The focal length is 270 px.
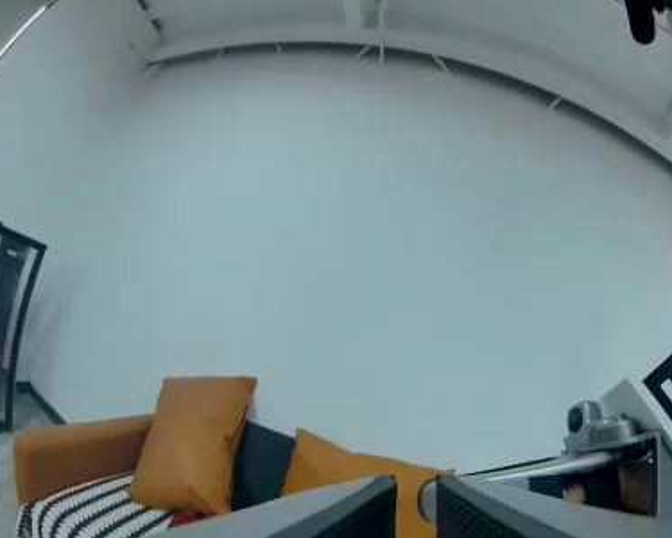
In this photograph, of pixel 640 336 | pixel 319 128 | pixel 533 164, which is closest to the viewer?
pixel 640 336

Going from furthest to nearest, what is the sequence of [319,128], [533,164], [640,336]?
[319,128] → [533,164] → [640,336]

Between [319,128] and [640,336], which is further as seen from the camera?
[319,128]

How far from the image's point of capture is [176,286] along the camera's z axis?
1.277 m

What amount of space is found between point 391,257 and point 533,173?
2.795 ft

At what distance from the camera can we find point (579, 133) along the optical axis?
1.175 metres

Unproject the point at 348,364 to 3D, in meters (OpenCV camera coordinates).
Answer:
(0.036, 0.352, 0.974)

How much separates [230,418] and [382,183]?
1.115 metres

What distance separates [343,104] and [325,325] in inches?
47.05

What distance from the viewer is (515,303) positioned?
0.925 m

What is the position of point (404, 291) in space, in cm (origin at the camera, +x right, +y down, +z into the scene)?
(26.0, 8.2, 103.5)

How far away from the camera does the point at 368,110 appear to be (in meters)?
1.434

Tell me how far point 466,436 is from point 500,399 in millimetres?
200

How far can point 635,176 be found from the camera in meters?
1.022

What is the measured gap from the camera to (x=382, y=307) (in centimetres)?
102.7

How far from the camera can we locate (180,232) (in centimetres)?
138.9

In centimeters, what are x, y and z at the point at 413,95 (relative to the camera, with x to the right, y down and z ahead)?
(36.3, -97.8, 142.7)

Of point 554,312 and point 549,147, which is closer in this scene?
point 554,312

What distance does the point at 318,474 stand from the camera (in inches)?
26.38

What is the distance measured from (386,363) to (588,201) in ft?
4.268

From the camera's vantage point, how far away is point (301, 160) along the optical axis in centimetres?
137.9

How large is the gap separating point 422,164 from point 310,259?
26.32 inches

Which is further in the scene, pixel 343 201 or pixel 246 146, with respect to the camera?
pixel 246 146
